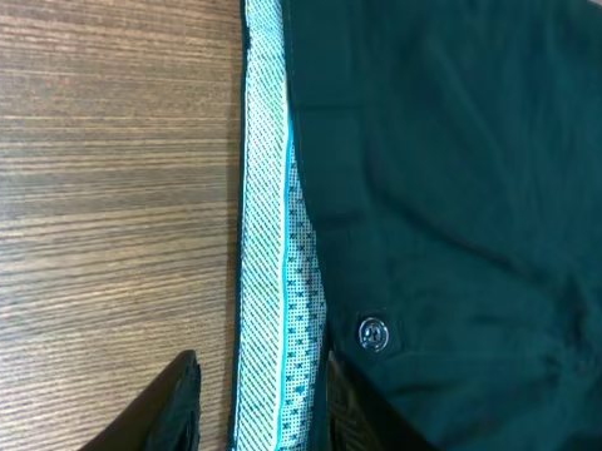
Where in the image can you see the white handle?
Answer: no white handle visible
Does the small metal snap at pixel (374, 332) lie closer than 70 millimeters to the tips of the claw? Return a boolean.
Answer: false
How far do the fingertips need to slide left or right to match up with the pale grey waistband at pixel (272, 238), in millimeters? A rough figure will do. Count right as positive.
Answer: +3
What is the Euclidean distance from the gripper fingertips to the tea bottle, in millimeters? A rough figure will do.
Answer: not in frame
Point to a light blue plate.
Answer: not in this picture
